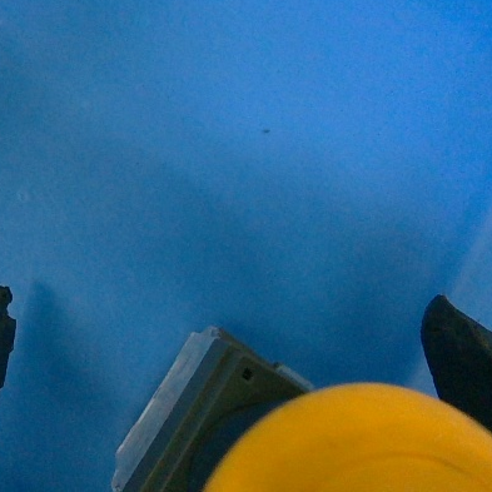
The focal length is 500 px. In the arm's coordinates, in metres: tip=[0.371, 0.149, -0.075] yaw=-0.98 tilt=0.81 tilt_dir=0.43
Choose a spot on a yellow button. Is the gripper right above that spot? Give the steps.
Yellow button: pixel (364, 442)
Where the gripper would land: (200, 318)
Offset right in the image ≈ 0.008 m
Offset up in the image ≈ -0.016 m
Image right, in the arm's axes = (cos(yaw), sin(yaw)) = (cos(-0.98), sin(-0.98)) = (0.557, -0.830)
Image up, in the arm's axes = (-sin(yaw), cos(yaw)) = (0.830, 0.557)
Move = offset right × image right + offset up × image up = 0.008 × (0.557, -0.830) + (-0.016) × (0.830, 0.557) = (-0.009, -0.016) m
New position = tip + move = (0.371, 0.149) + (-0.009, -0.016) = (0.362, 0.133) m
Length of the move = √((-0.009)² + (-0.016)²) = 0.018 m
Lined up (within 0.02 m)? 0.018 < 0.02, so yes
